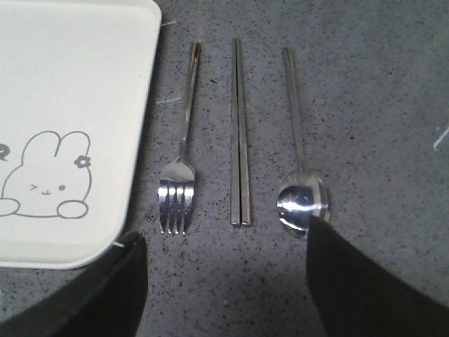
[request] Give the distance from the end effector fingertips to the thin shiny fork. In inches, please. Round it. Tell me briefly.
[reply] Looks like 5 inches.
